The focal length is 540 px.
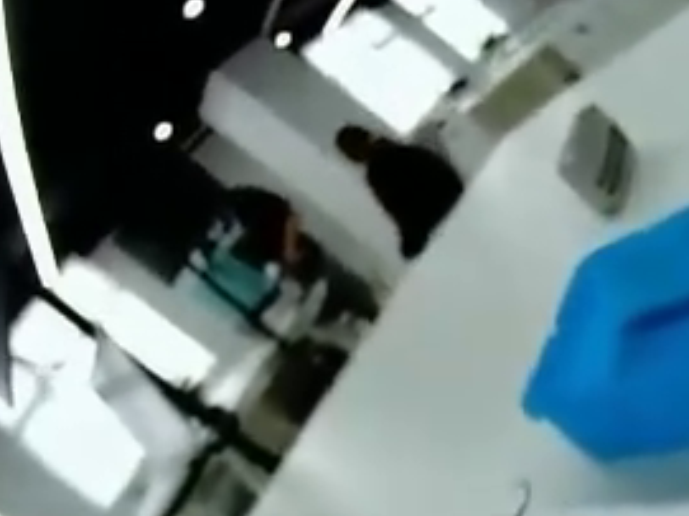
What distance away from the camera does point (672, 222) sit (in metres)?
0.26

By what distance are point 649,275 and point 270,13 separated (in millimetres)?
4557

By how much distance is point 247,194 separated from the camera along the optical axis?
2671mm

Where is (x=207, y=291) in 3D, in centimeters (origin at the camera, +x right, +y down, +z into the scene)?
(-51.8, 11.2, 200.1)

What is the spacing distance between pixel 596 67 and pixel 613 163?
2379 millimetres

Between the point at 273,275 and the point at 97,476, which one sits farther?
the point at 97,476

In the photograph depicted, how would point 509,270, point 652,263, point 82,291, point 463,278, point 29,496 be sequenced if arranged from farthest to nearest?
1. point 82,291
2. point 29,496
3. point 463,278
4. point 509,270
5. point 652,263

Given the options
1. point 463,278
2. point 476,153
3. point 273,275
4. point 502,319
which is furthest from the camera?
point 476,153

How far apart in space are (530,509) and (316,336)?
7.065 feet

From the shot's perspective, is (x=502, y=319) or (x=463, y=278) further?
(x=463, y=278)

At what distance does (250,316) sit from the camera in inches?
75.92

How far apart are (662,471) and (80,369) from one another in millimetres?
4510

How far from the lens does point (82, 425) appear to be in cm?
385.0

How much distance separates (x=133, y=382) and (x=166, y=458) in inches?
8.28

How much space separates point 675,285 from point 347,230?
445.6 centimetres

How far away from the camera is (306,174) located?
4.44 metres

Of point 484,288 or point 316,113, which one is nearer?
point 484,288

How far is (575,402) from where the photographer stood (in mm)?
228

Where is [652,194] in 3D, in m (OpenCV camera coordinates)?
(0.263, -0.069, 0.417)

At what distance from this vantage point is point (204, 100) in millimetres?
4403

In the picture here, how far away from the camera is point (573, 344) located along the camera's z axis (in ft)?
0.92

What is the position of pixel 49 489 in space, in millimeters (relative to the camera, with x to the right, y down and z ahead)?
(-2423, 1698, 3583)

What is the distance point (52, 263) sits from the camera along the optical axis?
3.91 meters
